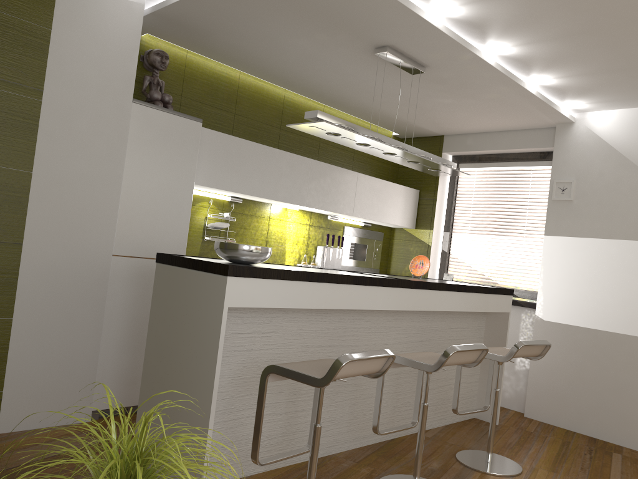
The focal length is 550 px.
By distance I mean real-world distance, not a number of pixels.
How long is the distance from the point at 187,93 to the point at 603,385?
4124 millimetres

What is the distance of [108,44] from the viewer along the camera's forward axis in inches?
135

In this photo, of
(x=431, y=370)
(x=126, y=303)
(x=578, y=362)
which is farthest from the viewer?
(x=578, y=362)

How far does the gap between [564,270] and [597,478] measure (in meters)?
1.83

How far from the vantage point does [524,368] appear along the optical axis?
16.8 feet

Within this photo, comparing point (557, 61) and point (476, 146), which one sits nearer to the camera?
point (557, 61)

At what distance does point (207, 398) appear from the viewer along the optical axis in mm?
2554

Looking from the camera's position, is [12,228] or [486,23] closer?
[12,228]

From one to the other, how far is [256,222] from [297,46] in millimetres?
1650

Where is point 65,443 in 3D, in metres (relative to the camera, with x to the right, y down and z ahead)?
(-1.43, 1.15, 3.11)

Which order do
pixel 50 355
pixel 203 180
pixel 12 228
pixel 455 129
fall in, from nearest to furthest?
pixel 12 228
pixel 50 355
pixel 203 180
pixel 455 129

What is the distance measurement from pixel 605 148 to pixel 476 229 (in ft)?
4.97

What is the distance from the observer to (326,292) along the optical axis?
3.02m

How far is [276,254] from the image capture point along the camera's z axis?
5.14 metres

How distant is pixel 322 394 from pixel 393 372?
1528 millimetres

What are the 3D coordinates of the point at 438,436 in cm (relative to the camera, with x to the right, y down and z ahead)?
(89, 145, 409)

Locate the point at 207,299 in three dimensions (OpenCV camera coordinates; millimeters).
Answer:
(-533, 287, 2634)

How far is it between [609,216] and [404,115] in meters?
2.04

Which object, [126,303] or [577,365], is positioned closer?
[126,303]

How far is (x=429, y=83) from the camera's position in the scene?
4.36 metres

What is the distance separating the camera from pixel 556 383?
481 cm

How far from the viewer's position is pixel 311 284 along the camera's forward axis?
293 cm

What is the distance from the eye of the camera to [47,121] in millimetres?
3207
